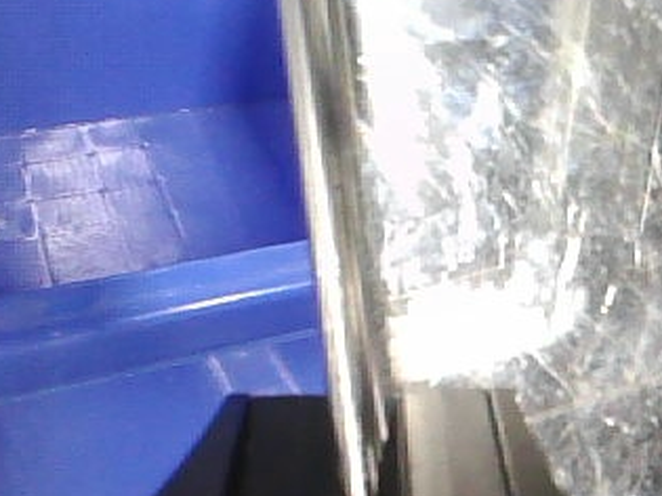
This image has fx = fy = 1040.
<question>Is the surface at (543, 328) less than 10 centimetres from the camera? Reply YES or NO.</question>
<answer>NO</answer>
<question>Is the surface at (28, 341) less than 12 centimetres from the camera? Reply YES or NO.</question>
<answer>NO</answer>
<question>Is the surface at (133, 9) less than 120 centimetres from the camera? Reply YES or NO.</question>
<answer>YES</answer>
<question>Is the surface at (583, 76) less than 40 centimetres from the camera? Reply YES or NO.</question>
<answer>YES</answer>
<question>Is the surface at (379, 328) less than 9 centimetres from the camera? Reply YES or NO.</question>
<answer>NO</answer>
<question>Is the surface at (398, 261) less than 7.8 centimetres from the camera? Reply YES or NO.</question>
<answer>NO</answer>
